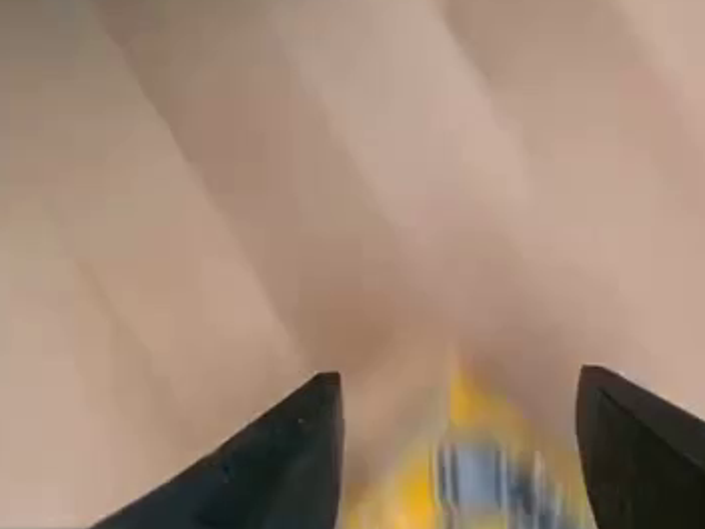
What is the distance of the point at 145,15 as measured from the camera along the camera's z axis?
0.212m

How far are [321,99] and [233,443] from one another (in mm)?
141

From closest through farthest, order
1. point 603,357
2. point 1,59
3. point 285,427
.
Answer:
point 285,427 < point 603,357 < point 1,59

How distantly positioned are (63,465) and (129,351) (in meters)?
0.046

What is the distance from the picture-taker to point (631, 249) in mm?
184

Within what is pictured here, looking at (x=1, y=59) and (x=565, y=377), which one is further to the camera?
(x=1, y=59)

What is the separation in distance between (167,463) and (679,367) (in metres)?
0.161

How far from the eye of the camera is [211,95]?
20.7 cm

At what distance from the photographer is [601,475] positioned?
0.090m

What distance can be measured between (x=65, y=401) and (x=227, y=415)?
5.6 cm

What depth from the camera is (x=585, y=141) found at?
0.610 feet

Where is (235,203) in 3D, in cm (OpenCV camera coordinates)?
(-3.6, -1.9, 20.6)

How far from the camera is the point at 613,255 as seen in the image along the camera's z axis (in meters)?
0.185

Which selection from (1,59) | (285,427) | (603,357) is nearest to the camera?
(285,427)

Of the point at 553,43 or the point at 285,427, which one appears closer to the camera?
the point at 285,427

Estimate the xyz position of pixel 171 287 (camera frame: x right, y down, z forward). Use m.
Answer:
(-0.057, 0.008, 0.210)

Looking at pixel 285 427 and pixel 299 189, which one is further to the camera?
pixel 299 189

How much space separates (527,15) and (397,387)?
0.381ft

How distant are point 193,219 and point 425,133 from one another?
0.252 ft

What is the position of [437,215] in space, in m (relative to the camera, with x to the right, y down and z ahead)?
(0.026, -0.014, 0.194)

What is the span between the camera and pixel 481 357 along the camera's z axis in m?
0.192

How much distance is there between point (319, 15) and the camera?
20.1cm

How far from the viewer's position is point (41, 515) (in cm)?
21.9
